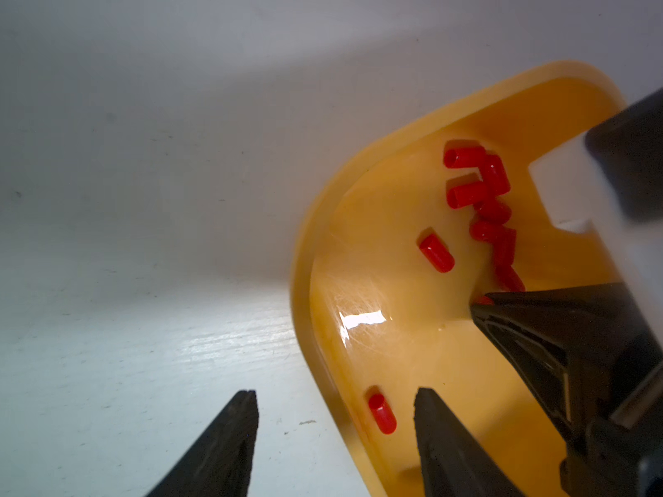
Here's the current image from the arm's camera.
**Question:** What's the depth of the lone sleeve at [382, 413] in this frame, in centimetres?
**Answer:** 17.2 centimetres

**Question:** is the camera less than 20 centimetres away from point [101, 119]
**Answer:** Yep

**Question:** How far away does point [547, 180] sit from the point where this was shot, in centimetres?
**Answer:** 9.7 centimetres

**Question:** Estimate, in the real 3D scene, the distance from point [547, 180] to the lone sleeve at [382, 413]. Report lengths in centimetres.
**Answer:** 14.7 centimetres

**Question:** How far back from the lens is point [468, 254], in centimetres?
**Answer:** 17.7 centimetres

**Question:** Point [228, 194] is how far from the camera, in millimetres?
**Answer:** 132 millimetres

